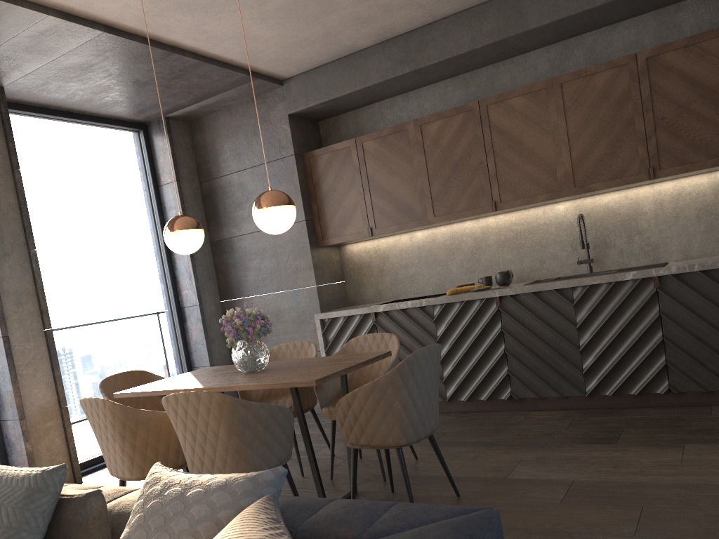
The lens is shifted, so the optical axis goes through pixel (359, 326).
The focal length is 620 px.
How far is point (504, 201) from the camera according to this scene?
4826 mm

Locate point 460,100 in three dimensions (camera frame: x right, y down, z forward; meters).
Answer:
(0.86, -1.90, 5.23)

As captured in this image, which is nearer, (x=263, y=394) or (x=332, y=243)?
(x=263, y=394)

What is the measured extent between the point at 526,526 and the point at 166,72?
13.6ft

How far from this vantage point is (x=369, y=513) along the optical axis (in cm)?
162

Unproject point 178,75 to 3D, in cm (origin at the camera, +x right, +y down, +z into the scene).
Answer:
(-142, -198, 488)

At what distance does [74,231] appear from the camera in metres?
5.25

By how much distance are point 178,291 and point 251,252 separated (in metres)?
0.83

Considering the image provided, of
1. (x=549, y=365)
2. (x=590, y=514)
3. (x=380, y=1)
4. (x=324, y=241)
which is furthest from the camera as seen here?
(x=324, y=241)

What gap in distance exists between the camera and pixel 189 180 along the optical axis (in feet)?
20.0

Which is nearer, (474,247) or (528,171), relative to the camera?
(528,171)

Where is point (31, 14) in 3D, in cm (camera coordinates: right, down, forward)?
(-189, -180, 358)

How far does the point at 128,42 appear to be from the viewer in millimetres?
4147

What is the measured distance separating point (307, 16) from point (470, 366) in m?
2.84

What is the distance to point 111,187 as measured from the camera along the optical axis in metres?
5.62

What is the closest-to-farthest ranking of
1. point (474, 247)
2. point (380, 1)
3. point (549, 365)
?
1. point (380, 1)
2. point (549, 365)
3. point (474, 247)

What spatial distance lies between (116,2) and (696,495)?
4104mm

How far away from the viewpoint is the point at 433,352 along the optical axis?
118 inches

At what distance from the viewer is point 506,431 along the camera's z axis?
4.29m

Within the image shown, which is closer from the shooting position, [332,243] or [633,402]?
[633,402]

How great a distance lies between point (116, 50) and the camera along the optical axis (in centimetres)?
425

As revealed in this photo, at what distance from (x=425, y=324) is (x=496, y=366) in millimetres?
666

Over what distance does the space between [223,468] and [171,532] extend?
1158 millimetres
